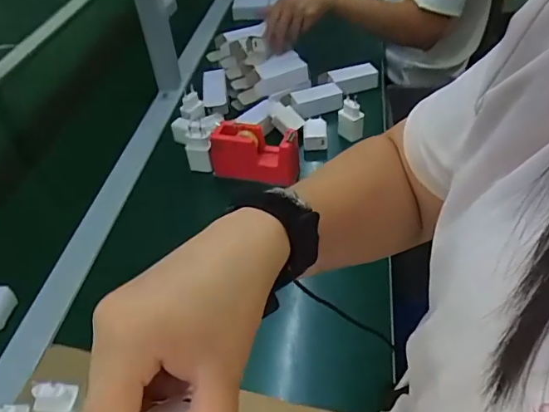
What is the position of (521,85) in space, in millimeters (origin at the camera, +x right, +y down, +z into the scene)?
(105, -51, 203)

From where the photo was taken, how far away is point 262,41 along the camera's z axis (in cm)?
89.8

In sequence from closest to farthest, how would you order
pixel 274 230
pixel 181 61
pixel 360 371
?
pixel 274 230 < pixel 360 371 < pixel 181 61

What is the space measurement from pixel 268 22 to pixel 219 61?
0.15 metres

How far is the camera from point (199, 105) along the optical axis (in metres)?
0.84

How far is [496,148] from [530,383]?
10.2 centimetres

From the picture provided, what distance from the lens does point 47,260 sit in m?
0.93

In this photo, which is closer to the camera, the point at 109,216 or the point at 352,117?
the point at 352,117

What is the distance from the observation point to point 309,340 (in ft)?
1.74

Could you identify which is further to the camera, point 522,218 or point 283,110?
point 283,110

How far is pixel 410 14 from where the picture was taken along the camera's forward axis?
0.96 meters

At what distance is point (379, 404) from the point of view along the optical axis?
51.5 cm

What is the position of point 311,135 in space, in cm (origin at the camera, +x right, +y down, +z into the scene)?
(6.2, -11.6, 78.1)

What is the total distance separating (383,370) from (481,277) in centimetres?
35.8

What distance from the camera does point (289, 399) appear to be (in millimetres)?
521

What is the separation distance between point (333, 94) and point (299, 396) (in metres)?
0.54

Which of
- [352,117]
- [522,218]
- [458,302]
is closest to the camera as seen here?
[522,218]

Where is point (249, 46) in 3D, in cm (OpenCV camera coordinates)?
(-4.8, -30.7, 91.4)

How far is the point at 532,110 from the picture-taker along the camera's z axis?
0.20m

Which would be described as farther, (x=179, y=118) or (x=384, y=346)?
(x=179, y=118)

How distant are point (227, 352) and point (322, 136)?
2.008 ft

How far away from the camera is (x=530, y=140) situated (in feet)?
0.67

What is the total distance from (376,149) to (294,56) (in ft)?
1.96
